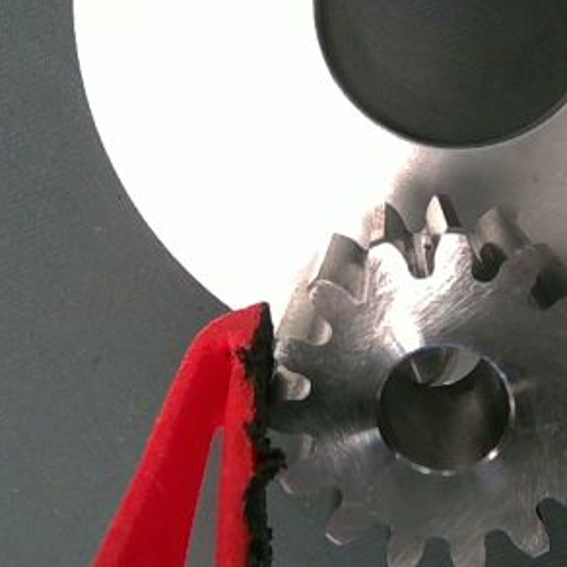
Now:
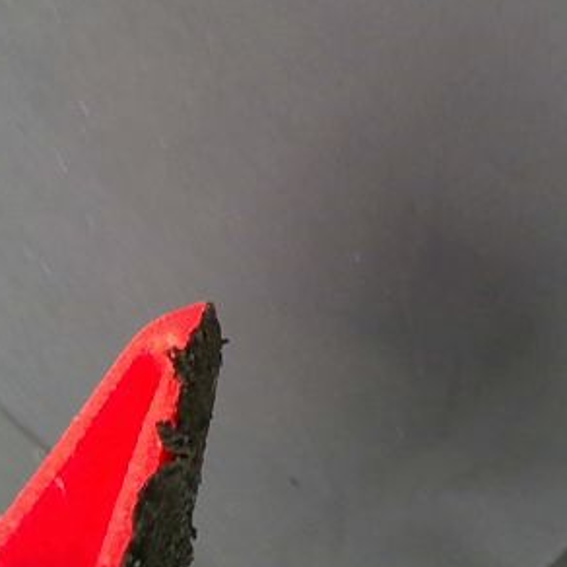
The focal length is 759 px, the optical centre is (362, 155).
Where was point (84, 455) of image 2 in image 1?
on the gripper
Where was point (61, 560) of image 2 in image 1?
on the gripper
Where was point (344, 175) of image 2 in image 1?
out of view
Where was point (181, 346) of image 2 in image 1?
on the gripper
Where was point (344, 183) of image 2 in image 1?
out of view
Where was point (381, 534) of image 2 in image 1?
out of view
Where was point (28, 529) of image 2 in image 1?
on the gripper
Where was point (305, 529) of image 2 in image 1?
out of view
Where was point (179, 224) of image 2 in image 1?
out of view
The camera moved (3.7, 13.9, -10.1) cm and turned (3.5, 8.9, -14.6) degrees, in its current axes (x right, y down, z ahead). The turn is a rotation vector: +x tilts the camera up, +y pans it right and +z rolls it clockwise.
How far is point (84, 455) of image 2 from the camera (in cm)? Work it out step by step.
In image 1: it moves with the camera, so can't triangulate
Depth by eye ~ 6.9 cm
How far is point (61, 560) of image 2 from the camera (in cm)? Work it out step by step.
In image 1: it moves with the camera, so can't triangulate
Depth by eye ~ 6.4 cm
